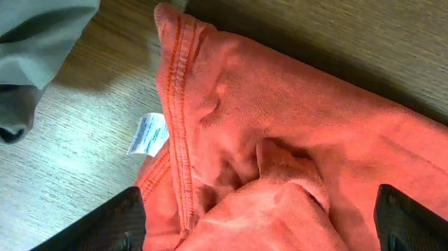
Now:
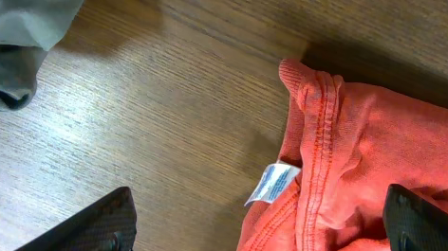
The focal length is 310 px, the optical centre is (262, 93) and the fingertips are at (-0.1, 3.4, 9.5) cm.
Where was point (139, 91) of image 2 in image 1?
[129, 122]
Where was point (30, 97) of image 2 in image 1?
[26, 131]
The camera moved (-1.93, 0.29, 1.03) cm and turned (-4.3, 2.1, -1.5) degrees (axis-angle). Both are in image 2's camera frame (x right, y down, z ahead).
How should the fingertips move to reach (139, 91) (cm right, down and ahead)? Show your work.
Same point in image 1: (129, 122)
Lens distortion: small
With the camera's turn undone = (129, 122) rotated by (4.3, -2.1, 1.5) degrees = (115, 95)
Parallax in x = 115 - 139 = -24 px
Pixels from centre = 115 - 262 = -147 px
Depth = (focal length × move right - pixels from centre × move ahead) / parallax = (310 × (-1.93) - (-147) × 1.03) / (-24) = (-598.3 - (-151.41)) / (-24) = -446.89 / (-24) = 18.6 cm
Right of the camera = (x - centre x) × depth / focal length = (139 - 262) × 18.6 / 310 = -7.4 cm
Down from the camera = (y - centre y) × depth / focal length = (91 - 93) × 18.6 / 310 = -0.1 cm
From the fingertips = (right, down, depth) - fingertips = (-7.4, -0.1, 18.6) - (-0.1, 3.4, 9.5) = (-7.3, -3.5, 9.1) cm
Would closing now pinch that exact spot? no
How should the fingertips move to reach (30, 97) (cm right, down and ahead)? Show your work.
Same point in image 1: (26, 131)
Lens distortion: small
With the camera's turn undone = (26, 131) rotated by (4.3, -2.1, 1.5) degrees = (8, 102)
Parallax in x = 8 - 30 = -22 px
Pixels from centre = 8 - 262 = -254 px
Depth = (focal length × move right - pixels from centre × move ahead) / parallax = (310 × (-1.93) - (-254) × 1.03) / (-22) = (-598.3 - (-261.62)) / (-22) = -336.68 / (-22) = 15.3 cm
Right of the camera = (x - centre x) × depth / focal length = (30 - 262) × 15.3 / 310 = -11.5 cm
Down from the camera = (y - centre y) × depth / focal length = (97 - 93) × 15.3 / 310 = 0.2 cm
From the fingertips = (right, down, depth) - fingertips = (-11.5, 0.2, 15.3) - (-0.1, 3.4, 9.5) = (-11.4, -3.2, 5.8) cm
Would closing now pinch that exact spot? no
